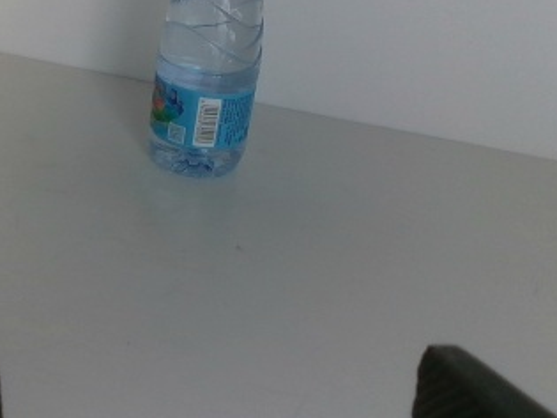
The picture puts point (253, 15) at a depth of 49 cm.
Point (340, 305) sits 43 cm from the camera.
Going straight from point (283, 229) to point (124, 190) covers 10 cm.
